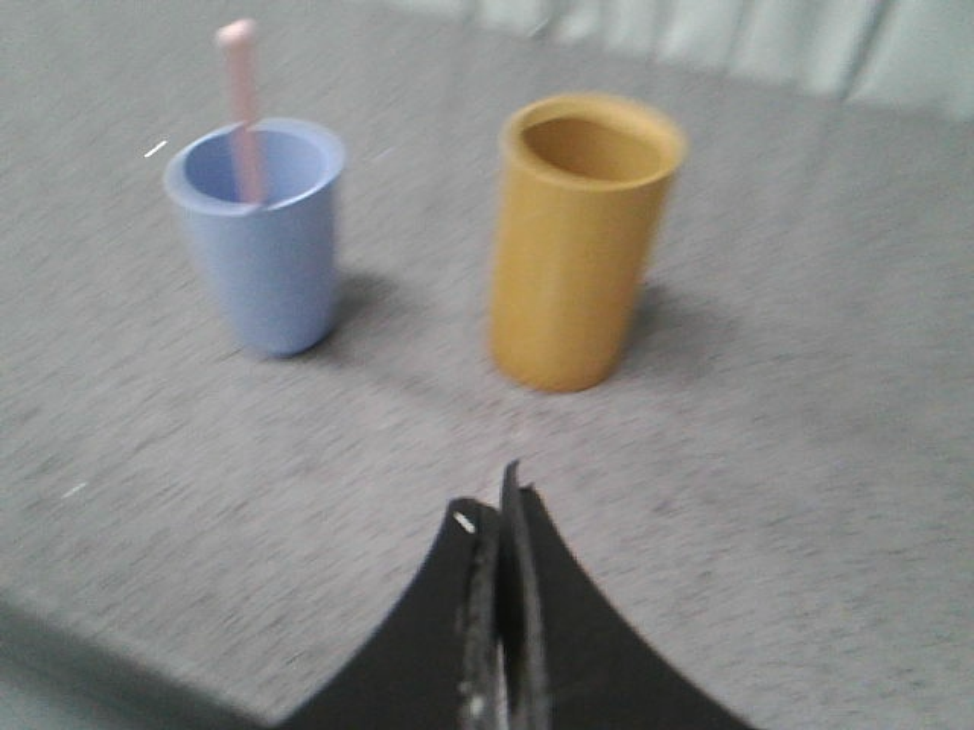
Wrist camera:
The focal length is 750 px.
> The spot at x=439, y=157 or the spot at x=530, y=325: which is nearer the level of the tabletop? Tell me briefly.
It's the spot at x=439, y=157.
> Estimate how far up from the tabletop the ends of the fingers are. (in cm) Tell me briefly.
The drop is 20.1 cm.
